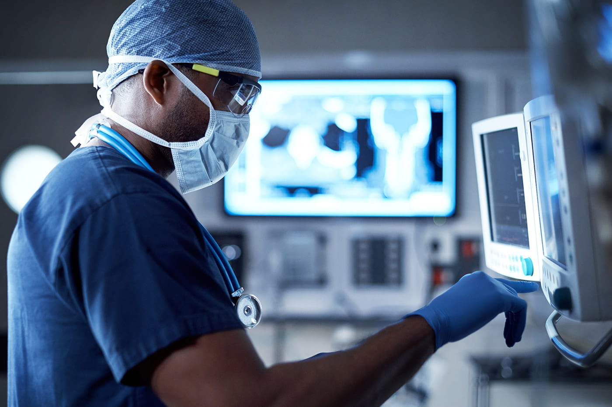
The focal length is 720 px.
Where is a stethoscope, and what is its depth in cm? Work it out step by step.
Location: (229, 275)
Edge pixels: (99, 123), (260, 319)
Span in the image = sqrt((260 - 99)^2 + (319 - 123)^2) = 254 px
True span ≈ 39.3 cm
Distance from the camera = focal length * true span / span in the image = 720 * 39.3 / 254 = 111.4 cm
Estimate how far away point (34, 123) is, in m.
2.44
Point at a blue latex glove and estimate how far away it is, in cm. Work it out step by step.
Location: (477, 307)
Edge pixels: (408, 315), (538, 287)
Span in the image = sqrt((538 - 408)^2 + (315 - 287)^2) = 133 px
True span ≈ 20.1 cm
Distance from the camera = focal length * true span / span in the image = 720 * 20.1 / 133 = 108.8 cm
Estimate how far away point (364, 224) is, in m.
2.52
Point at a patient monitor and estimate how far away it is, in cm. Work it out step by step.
Location: (506, 197)
Edge pixels: (497, 116), (515, 278)
Span in the image = sqrt((515 - 497)^2 + (278 - 116)^2) = 163 px
True span ≈ 28.9 cm
Distance from the camera = focal length * true span / span in the image = 720 * 28.9 / 163 = 127.7 cm
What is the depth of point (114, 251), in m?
0.89
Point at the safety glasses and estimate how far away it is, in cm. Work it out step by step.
Location: (232, 90)
Edge pixels: (194, 64), (252, 104)
Span in the image = sqrt((252 - 194)^2 + (104 - 64)^2) = 70 px
True span ≈ 11.7 cm
Distance from the camera = focal length * true span / span in the image = 720 * 11.7 / 70 = 120.3 cm
